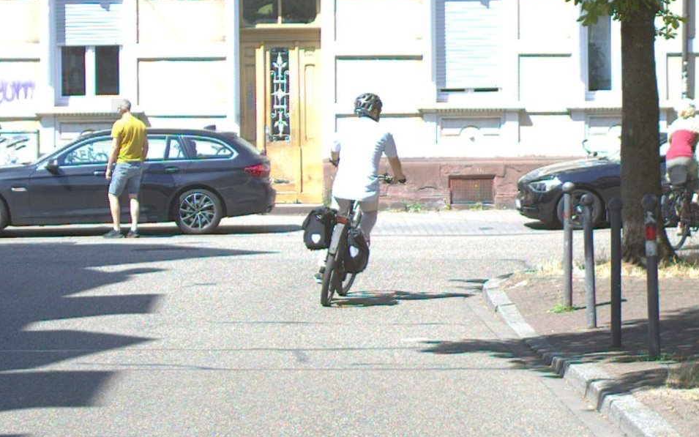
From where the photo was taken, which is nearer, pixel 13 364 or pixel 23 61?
pixel 13 364

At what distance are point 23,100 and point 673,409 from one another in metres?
27.2

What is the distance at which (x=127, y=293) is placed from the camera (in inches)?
900

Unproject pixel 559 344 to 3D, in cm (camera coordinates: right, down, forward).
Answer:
(151, 90, 1806)

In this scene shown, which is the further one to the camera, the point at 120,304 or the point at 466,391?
the point at 120,304

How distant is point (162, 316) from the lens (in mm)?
20423

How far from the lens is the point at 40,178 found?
34.6 metres

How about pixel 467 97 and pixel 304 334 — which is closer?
pixel 304 334

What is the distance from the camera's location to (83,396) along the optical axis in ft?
48.2

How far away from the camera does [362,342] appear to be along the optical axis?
18.1 metres

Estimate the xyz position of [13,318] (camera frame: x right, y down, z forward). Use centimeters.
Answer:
(-276, 81, 2062)

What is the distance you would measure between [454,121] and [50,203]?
7.78 metres

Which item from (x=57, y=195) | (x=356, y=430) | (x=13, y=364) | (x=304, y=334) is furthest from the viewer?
(x=57, y=195)

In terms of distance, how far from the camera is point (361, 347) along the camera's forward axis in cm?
1797

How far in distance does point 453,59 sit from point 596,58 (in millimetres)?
2266

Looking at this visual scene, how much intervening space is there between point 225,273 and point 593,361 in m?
9.77

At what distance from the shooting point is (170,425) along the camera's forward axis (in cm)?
1329

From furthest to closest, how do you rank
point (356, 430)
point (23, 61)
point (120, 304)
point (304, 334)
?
point (23, 61) > point (120, 304) > point (304, 334) > point (356, 430)

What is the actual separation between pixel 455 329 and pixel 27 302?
472cm

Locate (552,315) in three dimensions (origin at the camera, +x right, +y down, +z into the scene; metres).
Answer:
(1.63, 0.77, 20.14)

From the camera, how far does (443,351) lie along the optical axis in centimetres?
1772

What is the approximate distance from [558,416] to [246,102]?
26026mm

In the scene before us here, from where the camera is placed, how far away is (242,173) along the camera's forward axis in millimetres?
34908
